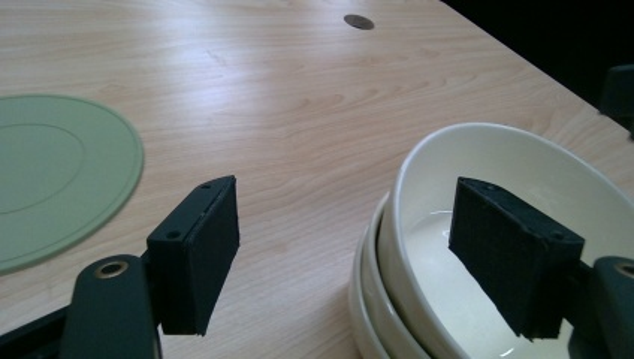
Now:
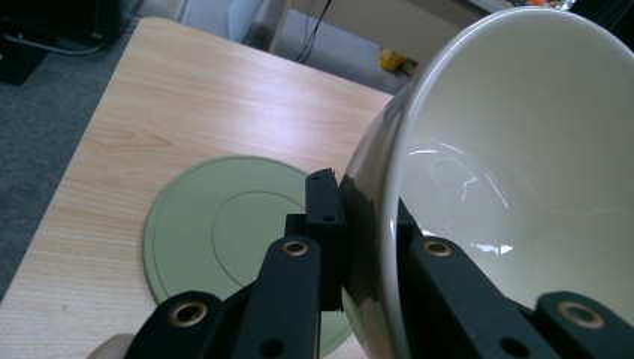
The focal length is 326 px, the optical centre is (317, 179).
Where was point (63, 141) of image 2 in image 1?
out of view
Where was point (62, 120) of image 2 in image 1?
out of view
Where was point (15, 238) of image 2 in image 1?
out of view
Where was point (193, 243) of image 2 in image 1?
out of view
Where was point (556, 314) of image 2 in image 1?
on the gripper
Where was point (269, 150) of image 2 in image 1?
[25, 88]
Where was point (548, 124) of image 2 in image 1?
out of view
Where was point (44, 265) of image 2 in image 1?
out of view
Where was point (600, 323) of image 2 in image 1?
on the gripper
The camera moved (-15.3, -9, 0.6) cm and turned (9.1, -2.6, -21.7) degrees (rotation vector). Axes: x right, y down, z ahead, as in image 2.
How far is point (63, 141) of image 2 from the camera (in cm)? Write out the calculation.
Match in image 1: out of view, so can't triangulate
Depth ≈ 89.7 cm
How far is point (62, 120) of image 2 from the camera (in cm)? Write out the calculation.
Match in image 1: out of view, so can't triangulate
Depth ≈ 93.5 cm
